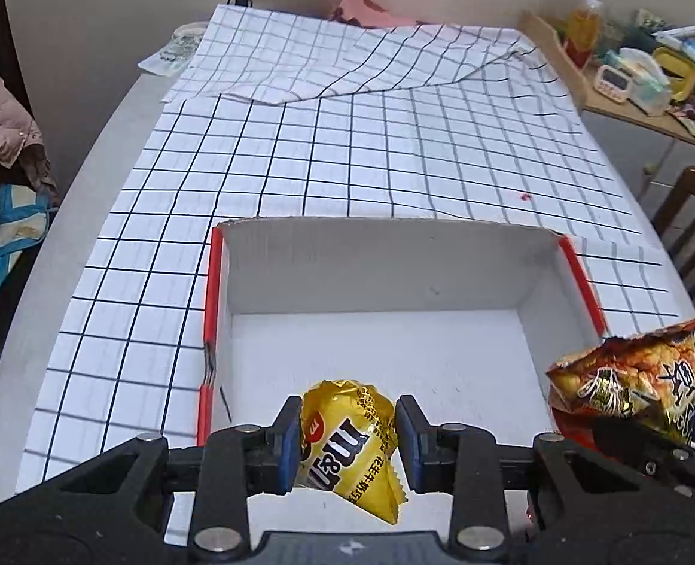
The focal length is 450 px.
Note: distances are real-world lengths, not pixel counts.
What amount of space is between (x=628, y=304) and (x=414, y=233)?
0.313 m

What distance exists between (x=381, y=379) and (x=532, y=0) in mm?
990

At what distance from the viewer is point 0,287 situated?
0.696m

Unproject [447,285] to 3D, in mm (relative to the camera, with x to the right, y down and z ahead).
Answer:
(88, 3, 387)

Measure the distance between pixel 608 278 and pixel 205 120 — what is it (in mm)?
558

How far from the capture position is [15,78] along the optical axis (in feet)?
2.856

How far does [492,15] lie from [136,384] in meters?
1.050

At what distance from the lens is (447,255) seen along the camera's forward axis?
358 millimetres

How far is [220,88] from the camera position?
614 millimetres

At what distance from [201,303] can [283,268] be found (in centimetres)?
9.6

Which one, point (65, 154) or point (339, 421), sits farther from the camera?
point (65, 154)

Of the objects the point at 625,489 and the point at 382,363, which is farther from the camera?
the point at 382,363

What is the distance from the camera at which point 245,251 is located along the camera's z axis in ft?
1.076

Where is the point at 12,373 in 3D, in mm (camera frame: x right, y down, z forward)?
(-304, 78, 316)

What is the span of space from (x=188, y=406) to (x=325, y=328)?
5.28 inches

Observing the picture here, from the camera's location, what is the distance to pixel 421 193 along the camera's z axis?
0.521m

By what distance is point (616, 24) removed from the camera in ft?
2.707

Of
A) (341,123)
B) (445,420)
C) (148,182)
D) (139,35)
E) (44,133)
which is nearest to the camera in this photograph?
(445,420)

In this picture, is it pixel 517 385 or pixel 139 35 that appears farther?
pixel 139 35

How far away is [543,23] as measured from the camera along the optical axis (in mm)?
801

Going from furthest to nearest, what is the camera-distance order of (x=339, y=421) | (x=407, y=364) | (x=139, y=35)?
(x=139, y=35)
(x=407, y=364)
(x=339, y=421)

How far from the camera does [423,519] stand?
0.965 ft

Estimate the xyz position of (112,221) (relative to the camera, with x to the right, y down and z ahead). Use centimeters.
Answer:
(-25.6, -6.8, 43.7)
